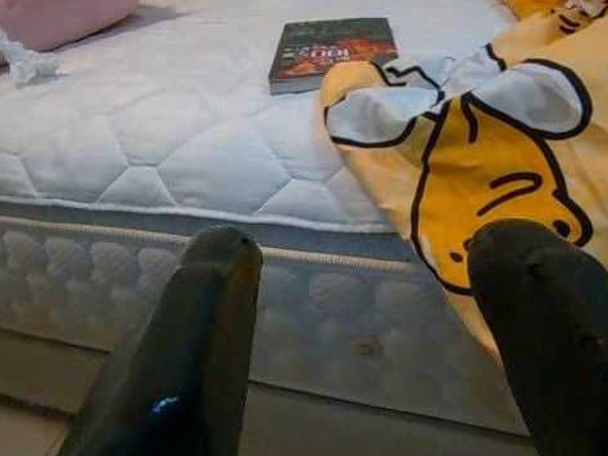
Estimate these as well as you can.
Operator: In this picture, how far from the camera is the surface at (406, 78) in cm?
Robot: 47.7 cm
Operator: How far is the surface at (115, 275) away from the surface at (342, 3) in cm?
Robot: 51.4 cm
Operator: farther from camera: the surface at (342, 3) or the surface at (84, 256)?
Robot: the surface at (342, 3)
